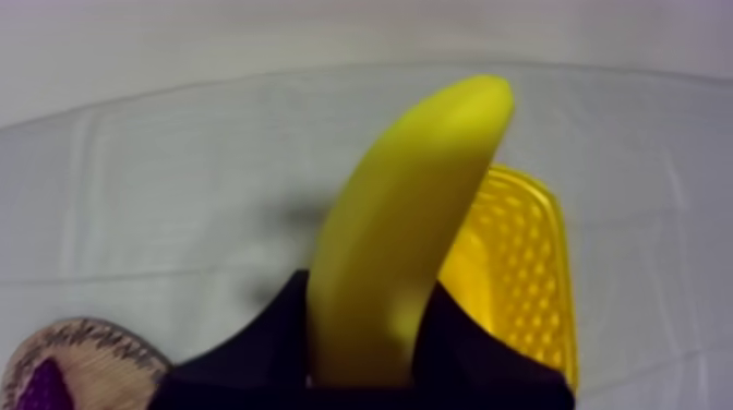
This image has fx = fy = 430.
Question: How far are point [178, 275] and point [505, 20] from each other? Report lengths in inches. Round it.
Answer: approximately 16 in

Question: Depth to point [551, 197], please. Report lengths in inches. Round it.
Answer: approximately 12 in

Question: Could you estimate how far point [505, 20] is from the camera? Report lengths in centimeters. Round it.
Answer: approximately 40 cm

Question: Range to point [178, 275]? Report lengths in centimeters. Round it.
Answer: approximately 37 cm

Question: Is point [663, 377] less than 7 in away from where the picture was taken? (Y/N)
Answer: N

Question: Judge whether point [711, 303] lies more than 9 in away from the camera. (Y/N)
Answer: Y

